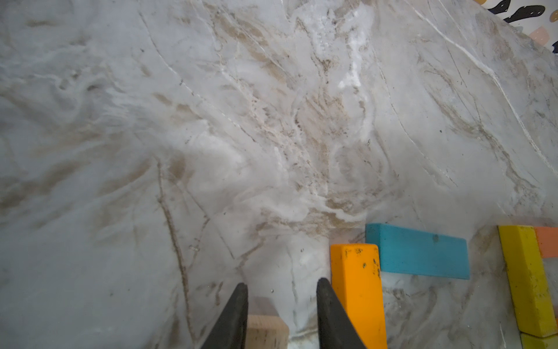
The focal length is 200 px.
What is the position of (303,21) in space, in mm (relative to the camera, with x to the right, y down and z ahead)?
(23, -127, 167)

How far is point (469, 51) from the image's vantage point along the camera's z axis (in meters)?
0.249

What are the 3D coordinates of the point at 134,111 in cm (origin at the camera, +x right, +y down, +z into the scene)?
(-8.0, -3.7, 11.1)

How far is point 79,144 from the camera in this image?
100 mm

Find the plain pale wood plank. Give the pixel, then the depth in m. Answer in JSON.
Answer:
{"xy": [265, 332], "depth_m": 0.103}

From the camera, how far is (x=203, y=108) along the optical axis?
12.4 cm

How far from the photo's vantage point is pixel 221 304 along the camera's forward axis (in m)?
0.107

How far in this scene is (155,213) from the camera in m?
0.105

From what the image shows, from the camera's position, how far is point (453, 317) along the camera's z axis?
158 millimetres

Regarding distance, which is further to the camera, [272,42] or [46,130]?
[272,42]

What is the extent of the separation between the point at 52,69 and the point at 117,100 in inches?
1.23

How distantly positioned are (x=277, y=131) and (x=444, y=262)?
0.154 meters

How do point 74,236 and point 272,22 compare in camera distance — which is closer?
point 74,236

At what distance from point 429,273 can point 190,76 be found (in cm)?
20.6

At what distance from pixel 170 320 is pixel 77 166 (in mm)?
86

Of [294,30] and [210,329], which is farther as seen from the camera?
[294,30]

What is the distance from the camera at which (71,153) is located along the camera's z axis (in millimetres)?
98

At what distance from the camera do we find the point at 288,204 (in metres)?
0.130
